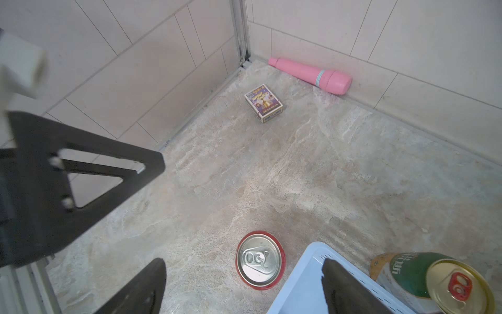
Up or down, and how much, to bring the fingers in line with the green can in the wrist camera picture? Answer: Down by 9.0 centimetres.
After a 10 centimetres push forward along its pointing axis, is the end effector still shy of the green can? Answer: No.
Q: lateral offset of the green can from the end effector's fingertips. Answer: Right by 19.2 centimetres.
